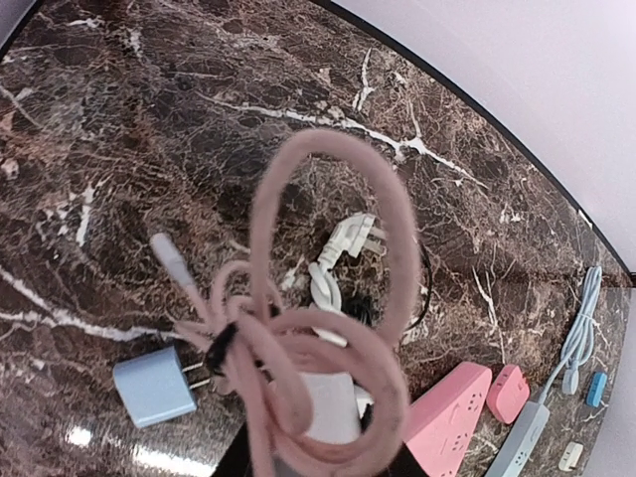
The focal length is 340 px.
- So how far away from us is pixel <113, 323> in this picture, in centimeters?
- Roughly 19.4 centimeters.
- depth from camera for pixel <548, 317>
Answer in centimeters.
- It's 37.0 centimeters away.
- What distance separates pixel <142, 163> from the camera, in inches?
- That's 8.1 inches.
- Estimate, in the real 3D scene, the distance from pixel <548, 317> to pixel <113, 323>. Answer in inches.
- Best guess: 19.0 inches.
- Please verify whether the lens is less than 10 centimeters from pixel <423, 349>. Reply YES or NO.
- NO
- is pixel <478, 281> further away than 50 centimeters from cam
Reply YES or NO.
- NO
